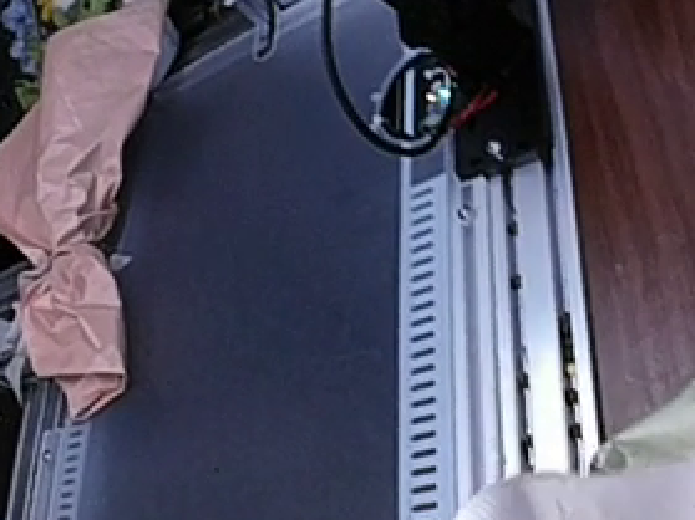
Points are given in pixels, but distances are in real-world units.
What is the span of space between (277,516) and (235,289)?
19.9 cm

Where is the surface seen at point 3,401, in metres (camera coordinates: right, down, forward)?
(-0.365, 0.153, 0.842)

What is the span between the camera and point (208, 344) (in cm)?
66.4

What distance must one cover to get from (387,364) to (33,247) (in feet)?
1.377

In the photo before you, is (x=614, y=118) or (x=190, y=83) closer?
(x=614, y=118)

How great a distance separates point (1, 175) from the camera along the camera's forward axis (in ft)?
2.748

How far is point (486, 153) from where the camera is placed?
1.823ft

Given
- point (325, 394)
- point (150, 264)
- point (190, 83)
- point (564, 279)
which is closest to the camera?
point (564, 279)

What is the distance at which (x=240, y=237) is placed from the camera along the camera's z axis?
698 millimetres

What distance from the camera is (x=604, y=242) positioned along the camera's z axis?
482 mm

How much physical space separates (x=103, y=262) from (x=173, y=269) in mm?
72

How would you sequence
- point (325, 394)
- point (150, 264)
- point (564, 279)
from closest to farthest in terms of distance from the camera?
point (564, 279) < point (325, 394) < point (150, 264)

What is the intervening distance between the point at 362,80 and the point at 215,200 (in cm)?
17.1

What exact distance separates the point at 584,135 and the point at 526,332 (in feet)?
0.448

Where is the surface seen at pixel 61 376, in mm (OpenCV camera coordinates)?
(-254, 105, 720)

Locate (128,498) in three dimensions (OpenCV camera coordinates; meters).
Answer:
(-0.177, 0.190, 0.645)

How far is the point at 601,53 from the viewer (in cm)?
54.6

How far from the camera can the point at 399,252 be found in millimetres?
579

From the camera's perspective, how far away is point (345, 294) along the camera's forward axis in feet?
1.944

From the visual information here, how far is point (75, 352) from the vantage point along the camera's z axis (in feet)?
2.311

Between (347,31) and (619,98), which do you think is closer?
(619,98)

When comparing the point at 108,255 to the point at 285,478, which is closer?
the point at 285,478

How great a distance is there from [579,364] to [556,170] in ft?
0.446
